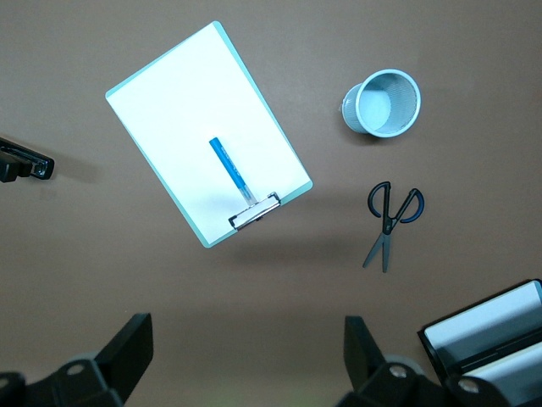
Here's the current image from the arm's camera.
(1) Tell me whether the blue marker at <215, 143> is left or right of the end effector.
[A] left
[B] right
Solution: [A]
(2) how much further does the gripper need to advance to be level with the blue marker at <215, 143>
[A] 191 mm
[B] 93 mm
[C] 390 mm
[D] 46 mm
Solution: [C]
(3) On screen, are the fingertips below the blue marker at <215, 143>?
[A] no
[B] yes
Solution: [B]
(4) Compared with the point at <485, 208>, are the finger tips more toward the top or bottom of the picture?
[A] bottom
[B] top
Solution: [A]
